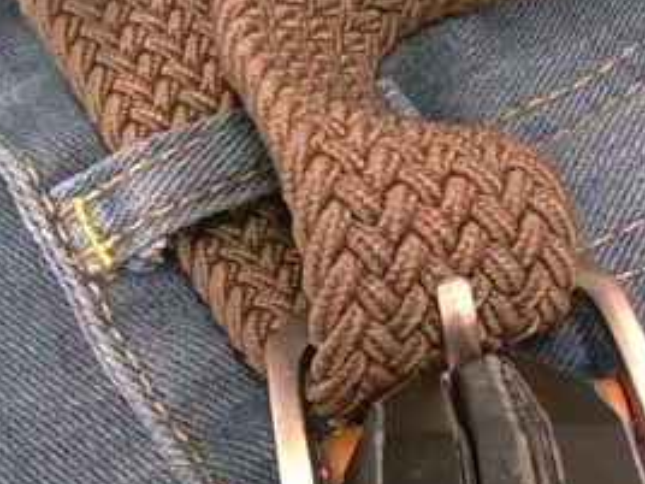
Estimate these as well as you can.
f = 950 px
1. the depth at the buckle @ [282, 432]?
9.5 centimeters
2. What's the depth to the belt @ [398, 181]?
9.7 centimeters
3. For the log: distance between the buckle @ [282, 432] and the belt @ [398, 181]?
2.8 centimeters
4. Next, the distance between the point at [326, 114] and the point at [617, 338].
4.0 centimeters
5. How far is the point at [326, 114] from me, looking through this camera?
10.8 centimeters
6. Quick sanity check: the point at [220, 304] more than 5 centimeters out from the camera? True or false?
True
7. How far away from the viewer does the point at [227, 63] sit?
11.9 centimeters
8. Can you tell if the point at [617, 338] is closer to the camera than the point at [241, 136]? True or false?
True
